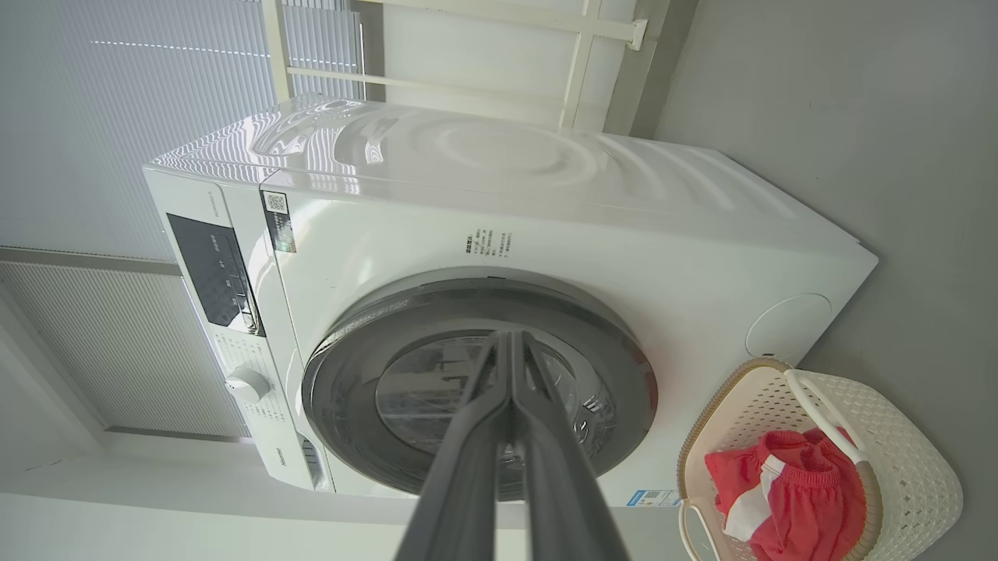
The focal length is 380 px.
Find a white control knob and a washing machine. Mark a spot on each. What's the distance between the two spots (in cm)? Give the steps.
White control knob: pixel (247, 384), depth ≈ 51.3 cm
Washing machine: pixel (390, 231), depth ≈ 38.1 cm
Gap in the image plane ≈ 29.9 cm
Depth gap = 51.3 - 38.1 = 13.2 cm
Straight-line distance = √(gap in the image plane² + depth gap²) = √(29.9² + 13.2²) = 32.7 cm
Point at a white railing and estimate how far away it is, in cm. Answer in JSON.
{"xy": [583, 24], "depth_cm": 93.8}
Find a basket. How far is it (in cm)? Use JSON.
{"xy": [774, 398], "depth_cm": 46.0}
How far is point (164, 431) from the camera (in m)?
1.809
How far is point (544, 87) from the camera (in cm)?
111.2
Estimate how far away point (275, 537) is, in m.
1.529
